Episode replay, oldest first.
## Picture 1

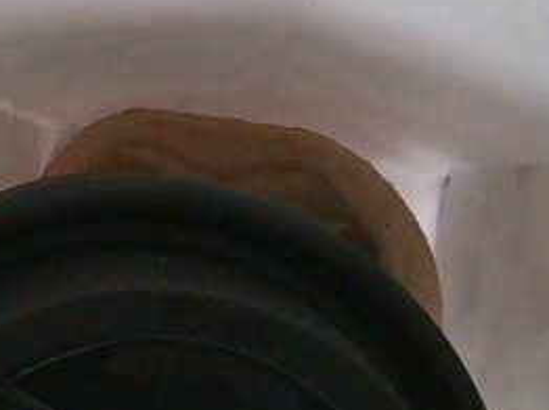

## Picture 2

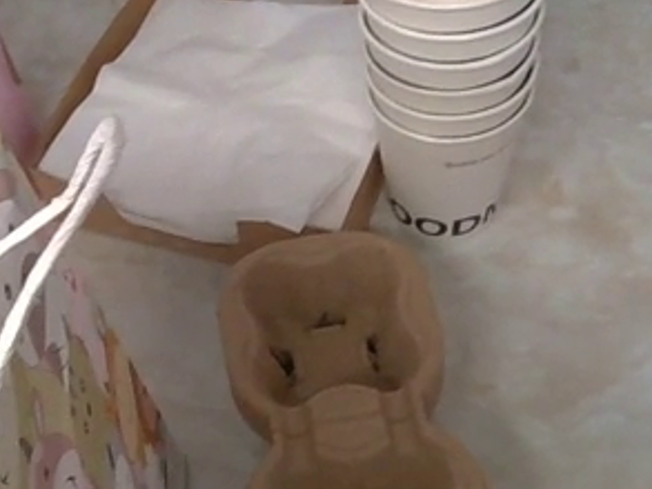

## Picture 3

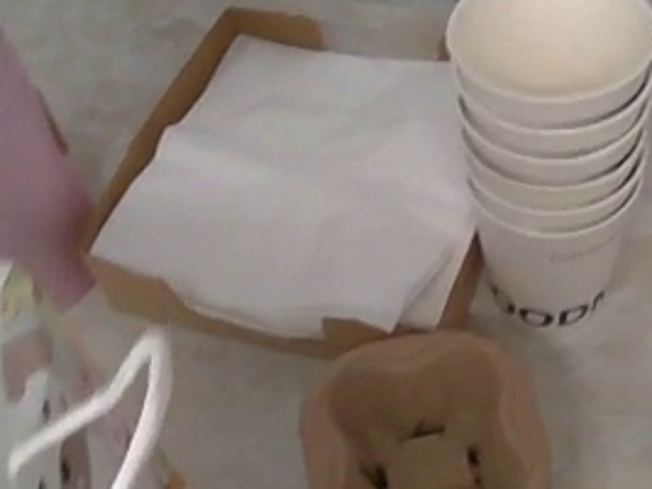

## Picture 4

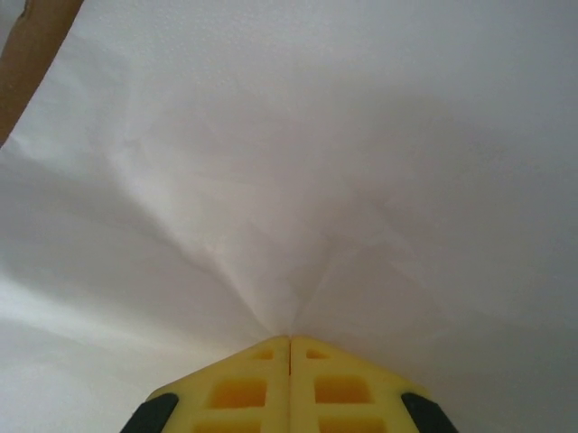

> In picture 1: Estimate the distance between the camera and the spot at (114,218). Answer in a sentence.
The depth is 9.0 cm.
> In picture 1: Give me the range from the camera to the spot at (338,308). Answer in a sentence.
The camera is 9.4 cm from the spot at (338,308).
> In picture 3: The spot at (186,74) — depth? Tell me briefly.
Depth: 62.4 cm.
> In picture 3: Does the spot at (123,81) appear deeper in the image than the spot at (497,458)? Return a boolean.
true
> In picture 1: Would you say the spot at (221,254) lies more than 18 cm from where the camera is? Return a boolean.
false
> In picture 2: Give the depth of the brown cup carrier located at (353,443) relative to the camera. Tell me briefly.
Around 39.5 cm.
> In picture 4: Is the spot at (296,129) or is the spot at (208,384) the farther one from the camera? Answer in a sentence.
The spot at (296,129) lies farther out.
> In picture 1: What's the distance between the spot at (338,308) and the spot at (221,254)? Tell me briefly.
Approximately 1.5 cm.
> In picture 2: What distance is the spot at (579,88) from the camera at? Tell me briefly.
Estimated at 61.6 cm.
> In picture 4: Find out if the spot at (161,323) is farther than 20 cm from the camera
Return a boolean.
false
